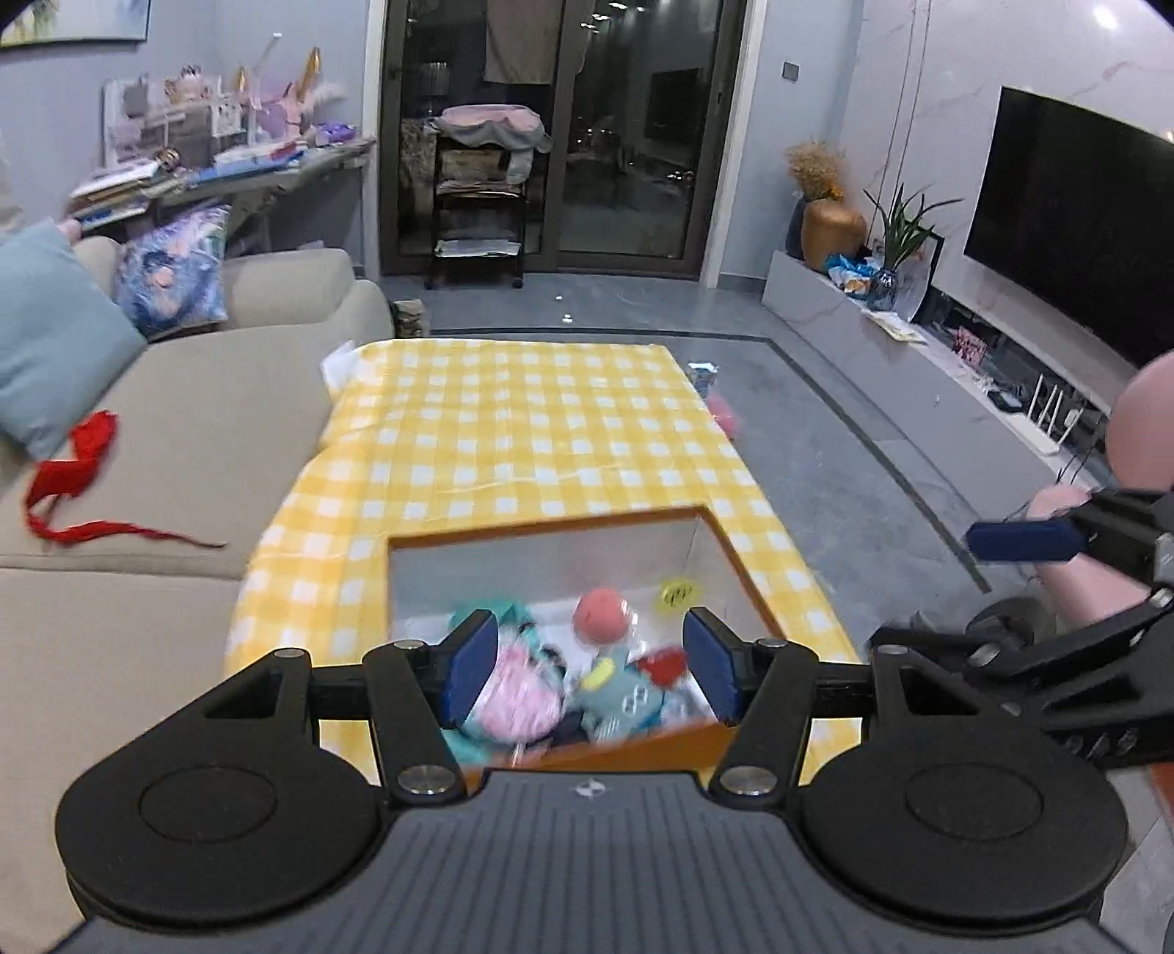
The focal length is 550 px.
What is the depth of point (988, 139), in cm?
128.0
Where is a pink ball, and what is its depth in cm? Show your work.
Pixel: (601, 621)
Edges: (572, 617), (629, 617)
Size in pixels = 629 − 572 = 57 px
Actual size ≈ 5.4 cm
Depth = focal length × actual size ÷ size in pixels = 550 × 5.4 ÷ 57 = 52.1 cm
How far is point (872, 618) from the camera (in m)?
1.088
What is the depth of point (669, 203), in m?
2.584
